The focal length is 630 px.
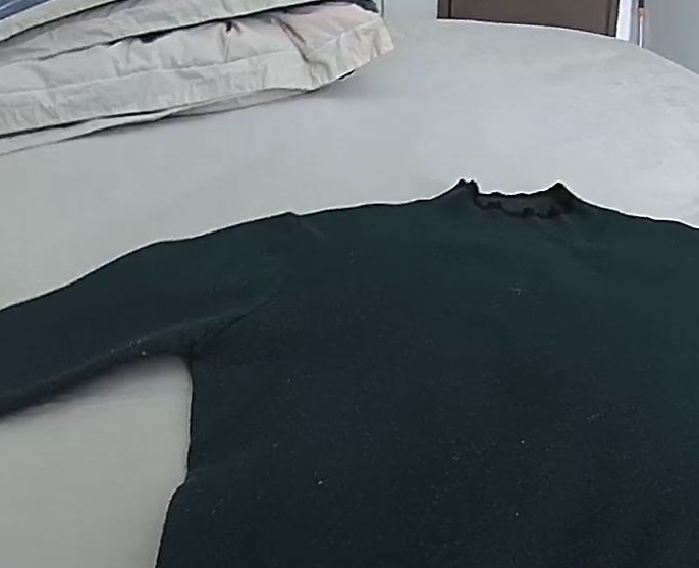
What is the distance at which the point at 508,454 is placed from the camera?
31.1cm

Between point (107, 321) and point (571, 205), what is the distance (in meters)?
0.413

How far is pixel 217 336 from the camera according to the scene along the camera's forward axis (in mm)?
400

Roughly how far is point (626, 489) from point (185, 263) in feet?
1.140

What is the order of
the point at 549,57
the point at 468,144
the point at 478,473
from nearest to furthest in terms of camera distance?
1. the point at 478,473
2. the point at 468,144
3. the point at 549,57

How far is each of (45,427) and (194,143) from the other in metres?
0.484

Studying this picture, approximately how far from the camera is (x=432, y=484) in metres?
0.296

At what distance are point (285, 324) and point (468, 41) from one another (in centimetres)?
101.8

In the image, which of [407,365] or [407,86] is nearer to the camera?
[407,365]

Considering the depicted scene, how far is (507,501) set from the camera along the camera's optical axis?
11.31 inches

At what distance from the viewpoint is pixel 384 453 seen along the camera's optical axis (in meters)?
0.314

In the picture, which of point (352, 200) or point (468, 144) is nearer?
point (352, 200)

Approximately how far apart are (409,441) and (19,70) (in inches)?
32.38

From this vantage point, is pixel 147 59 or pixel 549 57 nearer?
pixel 147 59

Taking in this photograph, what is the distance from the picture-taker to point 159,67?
0.804m

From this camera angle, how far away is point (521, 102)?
2.876 feet

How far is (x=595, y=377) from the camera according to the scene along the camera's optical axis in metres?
0.355

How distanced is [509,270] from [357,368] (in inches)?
5.90

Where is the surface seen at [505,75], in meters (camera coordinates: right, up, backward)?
(0.264, 0.355, -1.002)

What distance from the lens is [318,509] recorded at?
285 millimetres

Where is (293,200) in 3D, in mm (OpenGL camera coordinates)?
(-52, 81, -602)

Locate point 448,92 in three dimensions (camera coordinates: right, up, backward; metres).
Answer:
(0.149, 0.287, -0.902)

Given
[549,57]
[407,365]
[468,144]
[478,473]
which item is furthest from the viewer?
[549,57]
